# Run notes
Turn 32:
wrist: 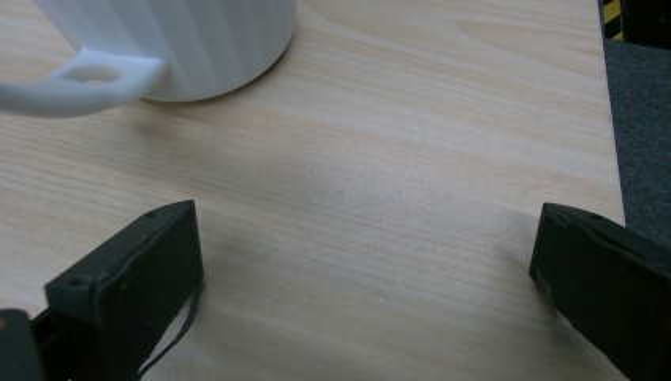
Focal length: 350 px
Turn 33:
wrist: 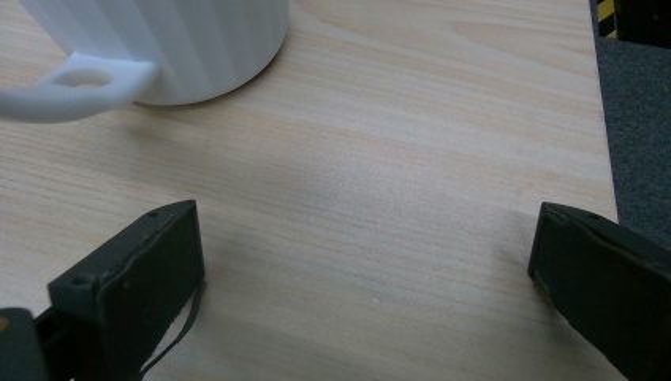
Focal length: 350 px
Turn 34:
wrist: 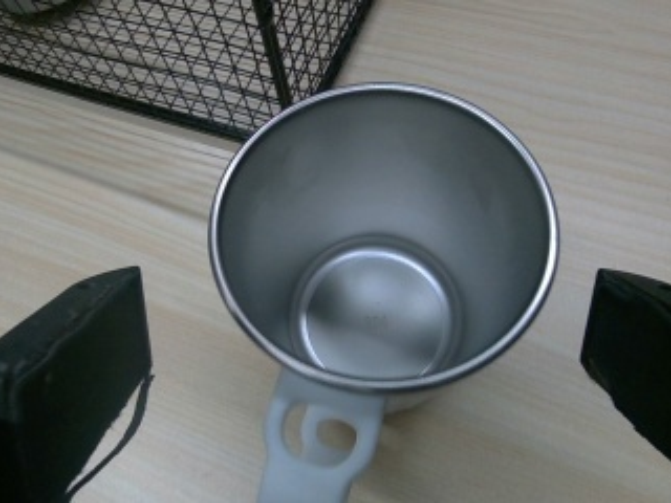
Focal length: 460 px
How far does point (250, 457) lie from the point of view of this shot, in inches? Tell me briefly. From the lens, point (250, 457) is about 7.4 inches away.
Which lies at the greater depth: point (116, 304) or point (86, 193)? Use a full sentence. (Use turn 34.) Ranking point (116, 304) and point (86, 193) by depth, the farther comes out as point (86, 193).
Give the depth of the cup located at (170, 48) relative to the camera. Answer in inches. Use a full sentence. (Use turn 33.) The distance between the lens and the cup located at (170, 48) is 3.9 inches.
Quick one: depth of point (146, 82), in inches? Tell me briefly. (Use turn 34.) The depth of point (146, 82) is 10.9 inches.
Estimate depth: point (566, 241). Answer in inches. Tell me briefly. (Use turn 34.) The camera sees point (566, 241) at a depth of 8.5 inches.
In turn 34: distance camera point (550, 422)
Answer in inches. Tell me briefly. Judging by eye, point (550, 422) is 7.3 inches from the camera.
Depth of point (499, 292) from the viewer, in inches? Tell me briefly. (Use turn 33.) The depth of point (499, 292) is 3.8 inches.
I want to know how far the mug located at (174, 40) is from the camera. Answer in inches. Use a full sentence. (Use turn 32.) The camera sees the mug located at (174, 40) at a depth of 3.9 inches.
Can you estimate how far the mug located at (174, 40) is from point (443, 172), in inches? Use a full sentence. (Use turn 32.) The direct distance between point (443, 172) and the mug located at (174, 40) works out to 3.6 inches.
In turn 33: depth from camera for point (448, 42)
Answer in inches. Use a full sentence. From where the picture was taken, point (448, 42) is about 5.6 inches away.
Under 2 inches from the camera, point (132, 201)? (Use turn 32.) No.
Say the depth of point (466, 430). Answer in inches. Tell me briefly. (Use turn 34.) Looking through the camera, point (466, 430) is about 7.3 inches away.
